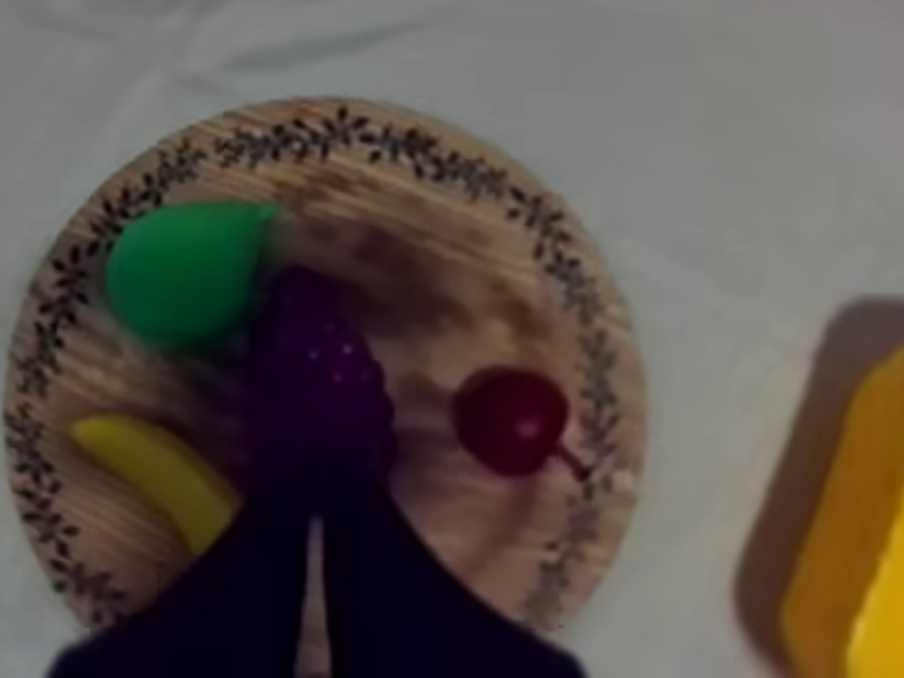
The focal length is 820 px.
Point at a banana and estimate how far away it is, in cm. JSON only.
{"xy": [157, 480], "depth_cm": 33.5}
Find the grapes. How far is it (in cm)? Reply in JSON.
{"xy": [323, 377], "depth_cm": 33.1}
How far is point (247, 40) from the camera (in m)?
0.419
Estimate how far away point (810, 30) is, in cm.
42.7
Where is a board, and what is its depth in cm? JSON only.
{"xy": [459, 237], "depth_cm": 38.9}
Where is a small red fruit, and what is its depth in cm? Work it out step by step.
Location: (511, 415)
Edge pixels: (518, 476), (524, 372)
Size in the image = √((524 - 518)² + (476 - 372)²) = 104 px
Real size ≈ 4.5 cm
Distance from the camera = focal length · real size / size in the image = 820 · 4.5 / 104 = 35.5 cm
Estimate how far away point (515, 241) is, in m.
0.386
